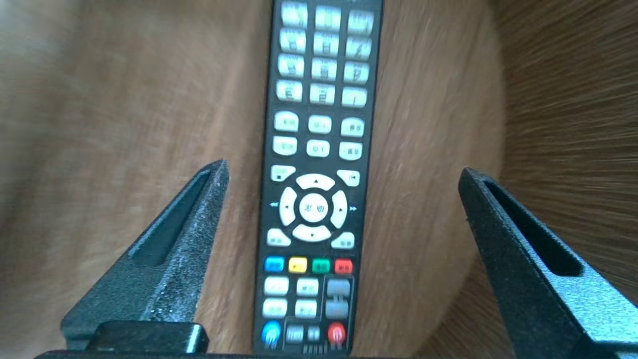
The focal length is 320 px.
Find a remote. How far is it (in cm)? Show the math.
Pixel: (315, 200)
Edges: (262, 173), (366, 179)
Span in pixels = √((366 − 262)² + (179 − 173)²) = 104 px
Actual span ≈ 4.7 cm
Distance from the camera = focal length × actual span / span in pixels = 320 × 4.7 / 104 = 14.5 cm
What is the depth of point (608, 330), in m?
0.06
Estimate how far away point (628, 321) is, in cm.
6.5
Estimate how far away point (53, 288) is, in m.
0.15
